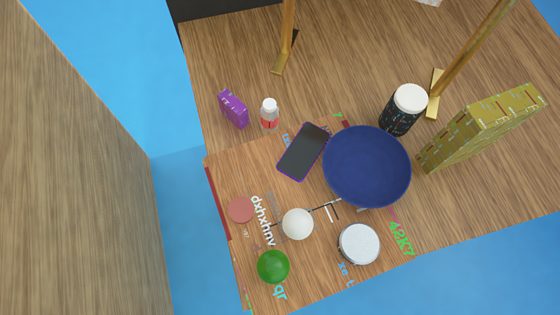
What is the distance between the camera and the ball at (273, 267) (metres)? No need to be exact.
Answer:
Looks like 0.63 meters.
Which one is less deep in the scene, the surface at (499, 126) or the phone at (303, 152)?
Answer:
The surface at (499, 126).
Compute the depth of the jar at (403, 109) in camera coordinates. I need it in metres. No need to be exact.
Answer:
Estimated at 0.72 meters.
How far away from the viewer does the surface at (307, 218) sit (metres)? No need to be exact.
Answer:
Looks like 0.68 meters.
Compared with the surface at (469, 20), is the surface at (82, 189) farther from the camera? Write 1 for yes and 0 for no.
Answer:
0
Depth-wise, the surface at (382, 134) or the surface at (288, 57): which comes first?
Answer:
The closer one is the surface at (382, 134).
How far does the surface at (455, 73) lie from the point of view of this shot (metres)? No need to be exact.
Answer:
0.77 meters or so.
